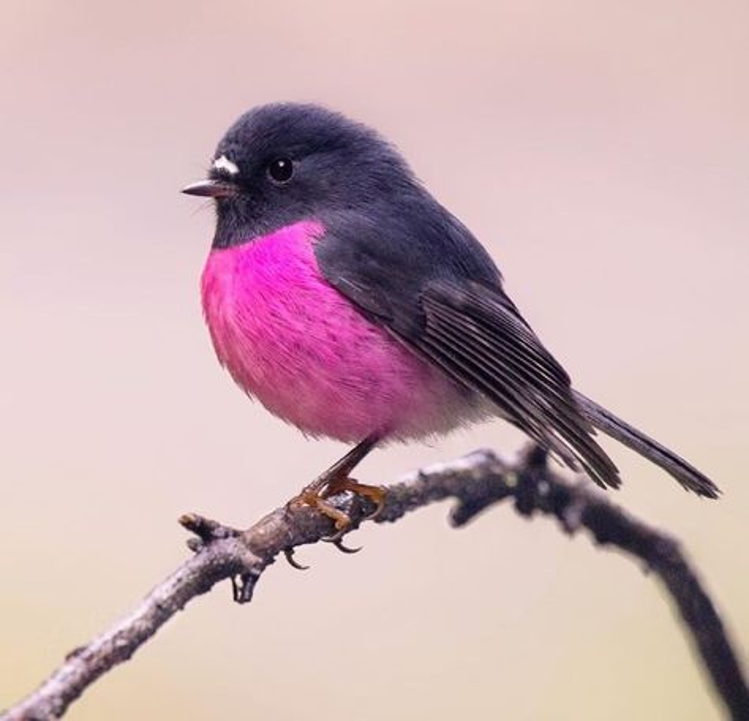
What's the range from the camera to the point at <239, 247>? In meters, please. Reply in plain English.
I'd estimate 0.359 m.

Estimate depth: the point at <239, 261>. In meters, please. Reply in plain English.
Maybe 0.354 m.

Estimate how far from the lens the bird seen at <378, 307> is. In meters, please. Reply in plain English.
Roughly 0.352 m from the viewpoint.

